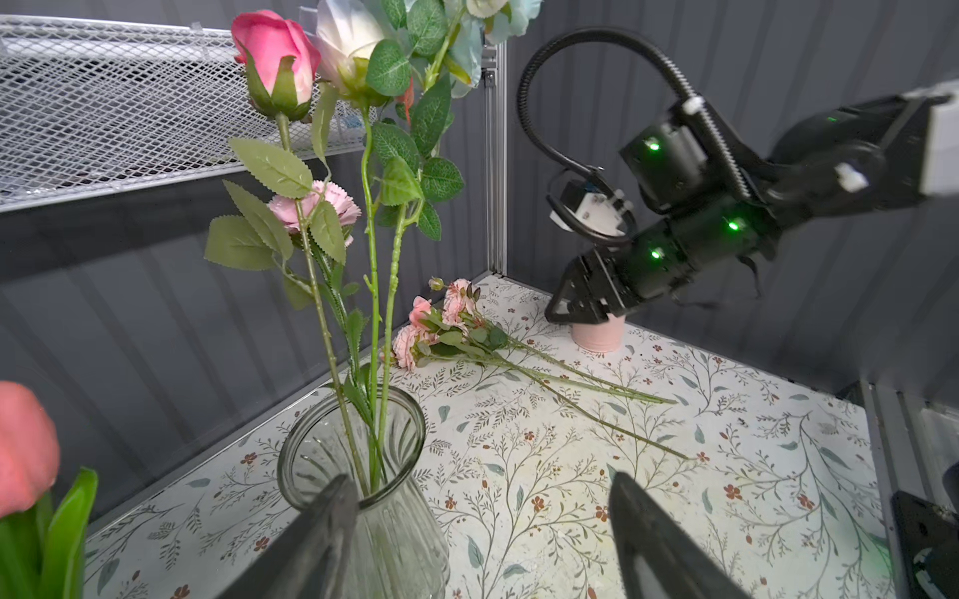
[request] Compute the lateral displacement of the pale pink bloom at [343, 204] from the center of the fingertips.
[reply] left by 10.8 centimeters
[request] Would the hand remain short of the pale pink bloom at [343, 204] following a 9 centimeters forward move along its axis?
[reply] yes
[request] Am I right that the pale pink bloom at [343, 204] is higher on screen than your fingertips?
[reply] yes
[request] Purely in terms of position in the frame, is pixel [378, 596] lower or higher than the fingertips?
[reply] lower
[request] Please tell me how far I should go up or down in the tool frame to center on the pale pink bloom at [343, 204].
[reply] up by 3.1 centimeters
